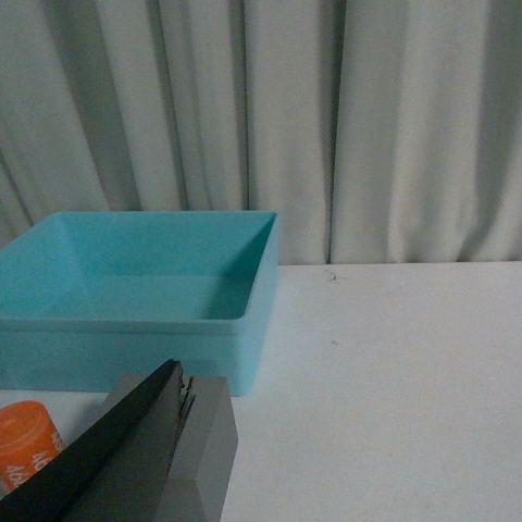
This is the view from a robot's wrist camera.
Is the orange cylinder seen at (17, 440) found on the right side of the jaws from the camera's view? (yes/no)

No.

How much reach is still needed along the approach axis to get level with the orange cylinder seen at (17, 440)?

12.2 centimeters.

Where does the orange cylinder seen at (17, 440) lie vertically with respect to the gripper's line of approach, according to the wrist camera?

18.7 centimeters down.

